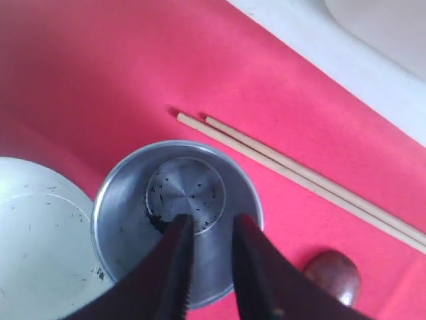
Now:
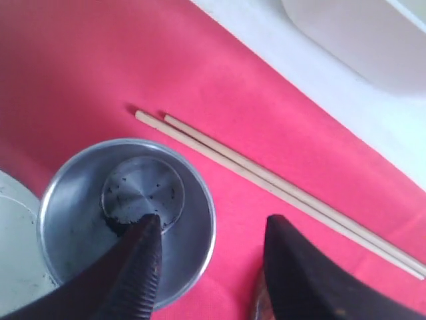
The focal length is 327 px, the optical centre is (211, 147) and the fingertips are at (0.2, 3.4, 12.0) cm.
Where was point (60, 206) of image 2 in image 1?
[110, 205]
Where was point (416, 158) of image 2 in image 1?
out of view
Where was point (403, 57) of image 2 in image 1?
out of view
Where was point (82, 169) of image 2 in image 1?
[129, 170]
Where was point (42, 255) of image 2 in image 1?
[96, 251]
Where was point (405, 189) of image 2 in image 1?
out of view
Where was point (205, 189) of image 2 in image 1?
[251, 187]
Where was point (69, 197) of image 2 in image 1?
[118, 197]
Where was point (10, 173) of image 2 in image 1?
[62, 173]
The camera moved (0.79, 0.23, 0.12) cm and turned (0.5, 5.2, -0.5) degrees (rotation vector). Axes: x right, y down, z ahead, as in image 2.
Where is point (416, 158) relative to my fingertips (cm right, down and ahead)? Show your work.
Same point in image 1: out of view, so can't triangulate
Depth ≈ 24.5 cm
Right of the camera ≈ 15.1 cm
Down from the camera ≈ 0.8 cm
From the fingertips = (right, down, depth) − fingertips = (15.1, 0.8, 24.5) − (0.2, 3.4, 12.0) = (14.9, -2.6, 12.5) cm
Between the fingers? no
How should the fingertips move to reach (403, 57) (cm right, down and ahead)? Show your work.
Same point in image 1: out of view, so can't triangulate
Depth ≈ 17.5 cm
Right of the camera ≈ 10.1 cm
Down from the camera ≈ -4.7 cm
From the fingertips = (right, down, depth) − fingertips = (10.1, -4.7, 17.5) − (0.2, 3.4, 12.0) = (9.9, -8.1, 5.5) cm
Between the fingers? no
